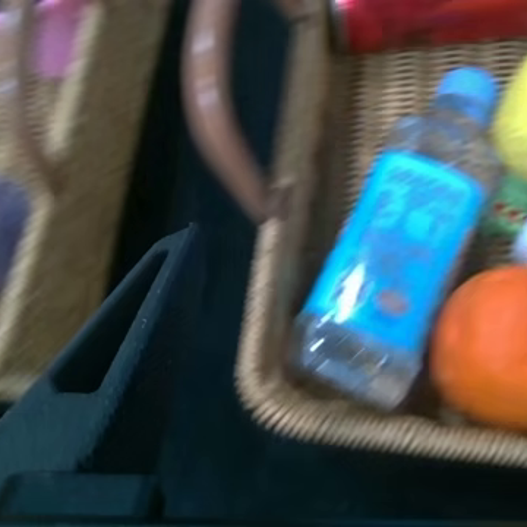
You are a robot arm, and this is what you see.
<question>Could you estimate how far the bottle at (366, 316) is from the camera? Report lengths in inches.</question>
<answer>about 7.9 inches</answer>
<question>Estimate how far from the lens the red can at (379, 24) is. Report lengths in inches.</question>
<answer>about 10.5 inches</answer>
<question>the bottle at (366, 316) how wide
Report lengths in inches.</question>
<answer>about 2.0 inches</answer>
